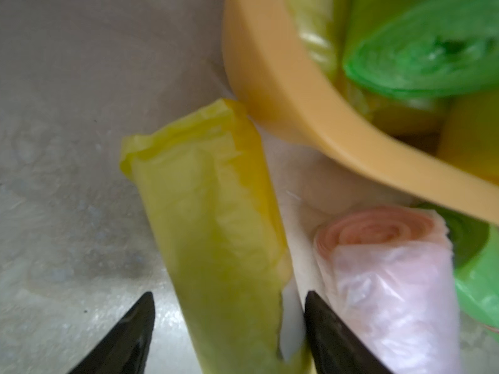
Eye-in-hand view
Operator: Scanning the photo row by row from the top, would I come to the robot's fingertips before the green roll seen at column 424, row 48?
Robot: no
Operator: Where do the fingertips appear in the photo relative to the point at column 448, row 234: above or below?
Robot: below
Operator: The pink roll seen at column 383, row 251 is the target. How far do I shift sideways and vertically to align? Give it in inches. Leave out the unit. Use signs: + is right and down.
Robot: +2.4, -1.1
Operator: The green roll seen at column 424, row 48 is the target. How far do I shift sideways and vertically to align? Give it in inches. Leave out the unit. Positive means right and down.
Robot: +1.7, -3.6
